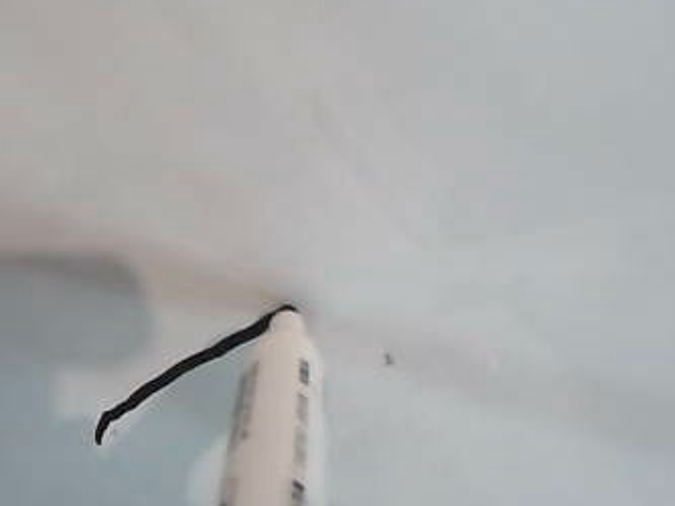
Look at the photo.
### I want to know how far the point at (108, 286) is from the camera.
~21.0 centimeters

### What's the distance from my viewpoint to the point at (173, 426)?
~21.3 centimeters

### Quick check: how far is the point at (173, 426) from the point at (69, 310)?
~3.7 centimeters

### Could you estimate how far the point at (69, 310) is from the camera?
~21.8 centimeters

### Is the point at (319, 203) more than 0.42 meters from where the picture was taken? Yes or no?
no

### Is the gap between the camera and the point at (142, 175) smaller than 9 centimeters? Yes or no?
no

